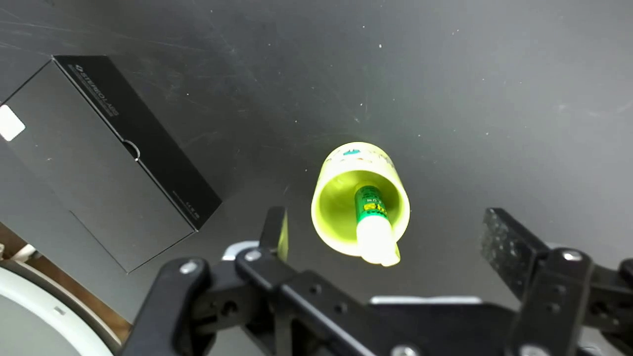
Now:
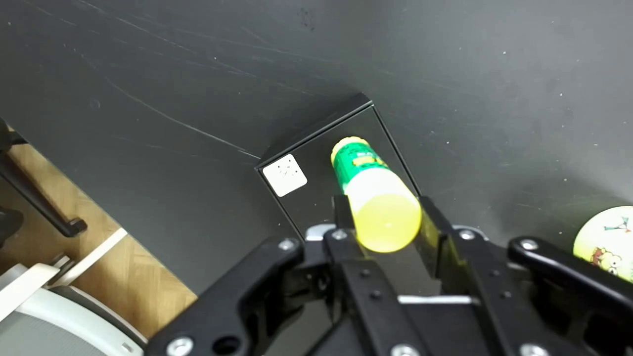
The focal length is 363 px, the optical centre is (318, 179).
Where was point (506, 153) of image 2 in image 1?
[239, 100]
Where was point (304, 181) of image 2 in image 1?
[23, 127]
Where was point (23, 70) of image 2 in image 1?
out of view
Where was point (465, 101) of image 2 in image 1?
[191, 56]
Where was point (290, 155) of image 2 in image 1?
[6, 106]
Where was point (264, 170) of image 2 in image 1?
out of view
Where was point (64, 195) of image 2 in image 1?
hidden
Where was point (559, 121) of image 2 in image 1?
[275, 69]
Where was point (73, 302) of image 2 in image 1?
[13, 273]
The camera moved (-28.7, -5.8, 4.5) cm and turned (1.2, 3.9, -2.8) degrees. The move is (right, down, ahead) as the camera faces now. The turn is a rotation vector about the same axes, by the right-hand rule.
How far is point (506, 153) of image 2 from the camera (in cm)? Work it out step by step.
Match in image 1: (239, 100)
Lens distortion: small
Corrected for the turn = (239, 100) rotated by (-1.2, -3.9, 2.8) degrees = (217, 102)
Parallax in x = 217 - 506 = -289 px
Pixels from centre = 217 - 318 = -101 px
Depth = (focal length * move right - pixels from centre * move ahead) / parallax = (363 * (-28.7) - (-101) * 4.5) / (-289) = (-10418.1 - (-454.5)) / (-289) = -9963.6 / (-289) = 34.5 cm
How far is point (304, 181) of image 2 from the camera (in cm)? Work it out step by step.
Match in image 1: (23, 127)
Lens distortion: small
Corrected for the turn = (23, 127) rotated by (-1.2, -3.9, 2.8) degrees = (-16, 116)
Parallax in x = -16 - 304 = -320 px
Pixels from centre = -16 - 318 = -334 px
Depth = (focal length * move right - pixels from centre * move ahead) / parallax = (363 * (-28.7) - (-334) * 4.5) / (-320) = (-10418.1 - (-1503)) / (-320) = -8915.1 / (-320) = 27.9 cm
